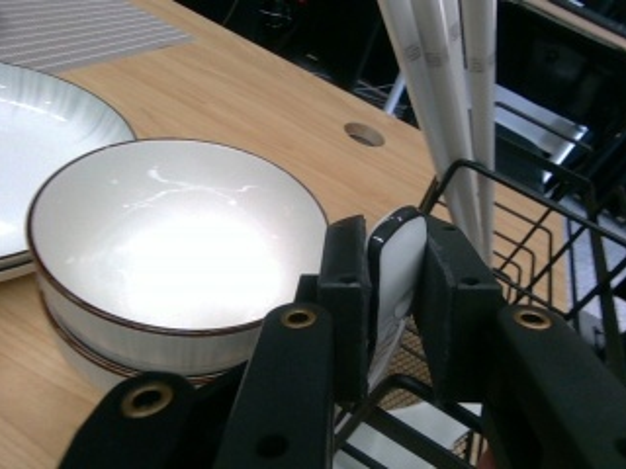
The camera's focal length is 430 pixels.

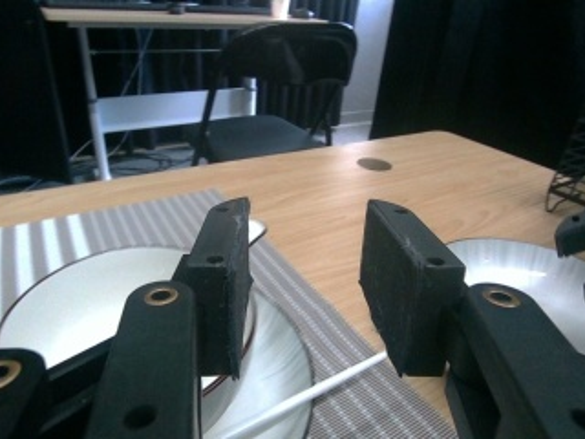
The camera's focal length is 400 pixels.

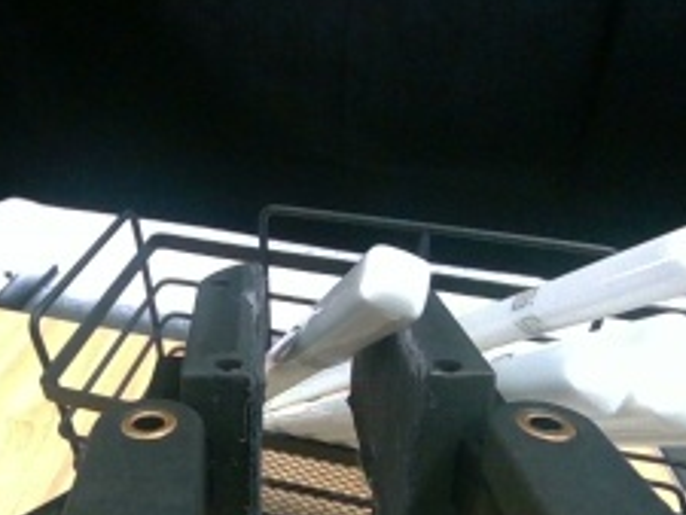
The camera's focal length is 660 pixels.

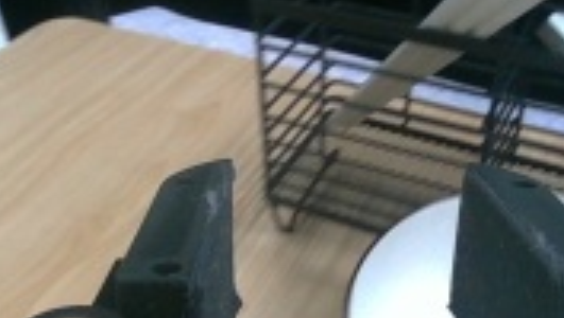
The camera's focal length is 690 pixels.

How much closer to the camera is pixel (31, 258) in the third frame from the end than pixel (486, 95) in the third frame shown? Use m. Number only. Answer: 0.747
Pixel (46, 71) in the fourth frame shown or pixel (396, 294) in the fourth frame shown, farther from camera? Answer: pixel (46, 71) in the fourth frame shown
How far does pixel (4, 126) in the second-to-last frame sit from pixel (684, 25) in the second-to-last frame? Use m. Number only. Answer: 1.184
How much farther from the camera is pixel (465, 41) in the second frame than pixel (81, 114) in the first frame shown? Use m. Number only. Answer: 1.184
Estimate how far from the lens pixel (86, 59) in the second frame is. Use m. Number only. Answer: 1.485
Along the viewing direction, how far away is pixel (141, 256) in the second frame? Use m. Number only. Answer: 0.226
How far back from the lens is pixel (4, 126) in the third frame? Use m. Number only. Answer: 1.290
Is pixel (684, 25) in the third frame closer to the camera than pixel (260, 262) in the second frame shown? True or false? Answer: False
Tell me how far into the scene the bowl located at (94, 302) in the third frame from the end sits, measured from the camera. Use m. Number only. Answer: 0.211
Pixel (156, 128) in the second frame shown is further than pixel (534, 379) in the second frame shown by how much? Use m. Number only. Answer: 2.024
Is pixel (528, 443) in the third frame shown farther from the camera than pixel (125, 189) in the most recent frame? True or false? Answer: False
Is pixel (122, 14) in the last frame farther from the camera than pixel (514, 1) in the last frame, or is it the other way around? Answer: pixel (122, 14) in the last frame
